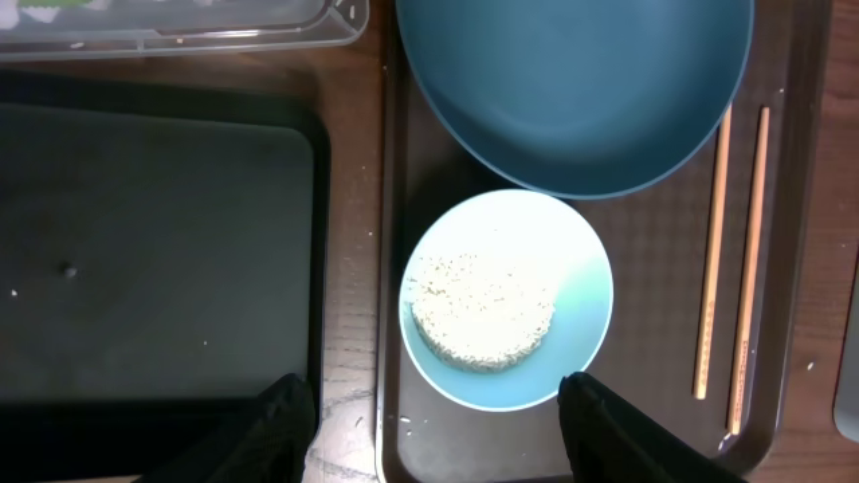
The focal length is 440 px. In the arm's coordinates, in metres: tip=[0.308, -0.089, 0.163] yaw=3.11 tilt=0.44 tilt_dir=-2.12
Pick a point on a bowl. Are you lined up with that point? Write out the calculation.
Bowl: at (546, 236)
Spot straight below the gripper: (366, 276)
Offset right in the image ≈ 0.102 m
Offset up in the image ≈ 0.025 m
Image right, in the arm's axes = (cos(yaw), sin(yaw)) = (cos(3.11), sin(3.11)) = (-1.000, 0.032)
Image up, in the arm's axes = (-sin(yaw), cos(yaw)) = (-0.032, -1.000)
Move = offset right × image right + offset up × image up = 0.102 × (-1.000, 0.032) + 0.025 × (-0.032, -1.000) = (-0.103, -0.022) m
New position = tip + move = (0.308, -0.089) + (-0.103, -0.022) = (0.205, -0.111) m
Length of the move = √((-0.103)² + (-0.022)²) = 0.105 m
Lined up (within 0.02 m)? 0.105 ≥ 0.02, so no
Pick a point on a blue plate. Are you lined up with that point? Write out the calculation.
Blue plate: at (580, 87)
Spot straight below the gripper: (366, 276)
Offset right in the image ≈ 0.132 m
Offset up in the image ≈ 0.118 m
Image right, in the arm's axes = (cos(yaw), sin(yaw)) = (cos(3.11), sin(3.11)) = (-1.000, 0.032)
Image up, in the arm's axes = (-sin(yaw), cos(yaw)) = (-0.032, -1.000)
Move = offset right × image right + offset up × image up = 0.132 × (-1.000, 0.032) + 0.118 × (-0.032, -1.000) = (-0.136, -0.114) m
New position = tip + move = (0.308, -0.089) + (-0.136, -0.114) = (0.172, -0.203) m
Length of the move = √((-0.136)² + (-0.114)²) = 0.177 m
Lined up (within 0.02 m)? 0.177 ≥ 0.02, so no
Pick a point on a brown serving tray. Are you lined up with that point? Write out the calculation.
Brown serving tray: at (446, 442)
Spot straight below the gripper: (366, 276)
Offset right in the image ≈ 0.051 m
Offset up in the image ≈ -0.109 m
Image right, in the arm's axes = (cos(yaw), sin(yaw)) = (cos(3.11), sin(3.11)) = (-1.000, 0.032)
Image up, in the arm's axes = (-sin(yaw), cos(yaw)) = (-0.032, -1.000)
Move = offset right × image right + offset up × image up = 0.051 × (-1.000, 0.032) + (-0.109) × (-0.032, -1.000) = (-0.048, 0.111) m
New position = tip + move = (0.308, -0.089) + (-0.048, 0.111) = (0.260, 0.022) m
Length of the move = √((-0.048)² + 0.111²) = 0.121 m
Lined up (within 0.02 m)? 0.121 ≥ 0.02, so no
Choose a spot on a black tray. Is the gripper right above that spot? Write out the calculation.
Black tray: at (105, 421)
Spot straight below the gripper: (366, 276)
Offset right in the image ≈ -0.142 m
Offset up in the image ≈ -0.078 m
Image right, in the arm's axes = (cos(yaw), sin(yaw)) = (cos(3.11), sin(3.11)) = (-1.000, 0.032)
Image up, in the arm's axes = (-sin(yaw), cos(yaw)) = (-0.032, -1.000)
Move = offset right × image right + offset up × image up = -0.142 × (-1.000, 0.032) + (-0.078) × (-0.032, -1.000) = (0.144, 0.073) m
New position = tip + move = (0.308, -0.089) + (0.144, 0.073) = (0.452, -0.016) m
Length of the move = √(0.144² + 0.073²) = 0.161 m
Lined up (within 0.02 m)? 0.161 ≥ 0.02, so no
